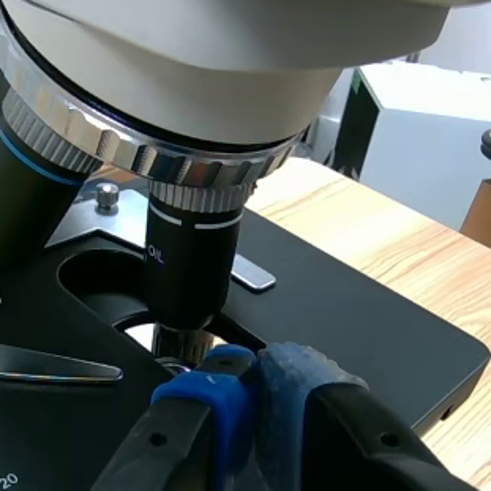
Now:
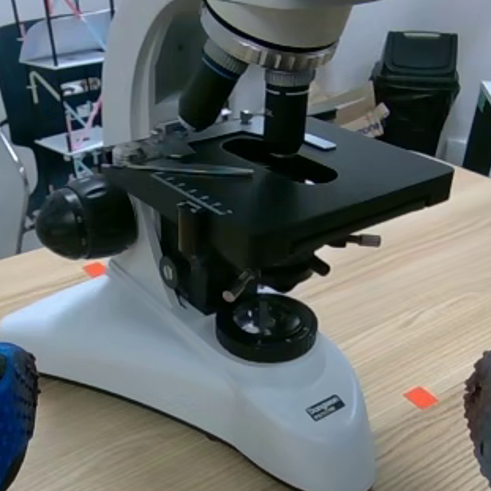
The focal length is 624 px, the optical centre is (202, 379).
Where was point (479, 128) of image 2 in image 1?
[353, 111]
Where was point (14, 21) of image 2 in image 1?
out of view
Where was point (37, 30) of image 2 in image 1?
out of view
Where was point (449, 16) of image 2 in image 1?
out of view
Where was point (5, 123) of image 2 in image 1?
out of view
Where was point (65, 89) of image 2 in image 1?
out of view
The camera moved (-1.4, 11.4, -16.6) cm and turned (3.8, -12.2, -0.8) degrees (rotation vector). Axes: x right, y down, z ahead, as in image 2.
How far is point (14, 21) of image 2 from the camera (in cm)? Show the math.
Same point in image 1: out of view, so can't triangulate
Depth ≈ 133.9 cm
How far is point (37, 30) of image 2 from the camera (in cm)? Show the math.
Same point in image 1: out of view, so can't triangulate
Depth ≈ 130.0 cm
